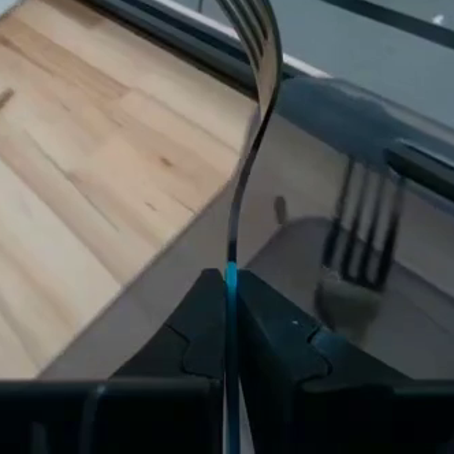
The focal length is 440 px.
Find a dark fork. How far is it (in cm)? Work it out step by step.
Position in the image: (349, 291)
Edges: (324, 241), (391, 260)
Span in the image = sqrt((391 - 324)^2 + (260 - 241)^2) = 70 px
Real span ≈ 3.0 cm
Depth = focal length * real span / span in the image = 440 * 3.0 / 70 = 18.9 cm
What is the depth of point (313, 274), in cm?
20.3
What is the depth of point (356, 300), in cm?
19.3
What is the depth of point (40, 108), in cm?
30.8
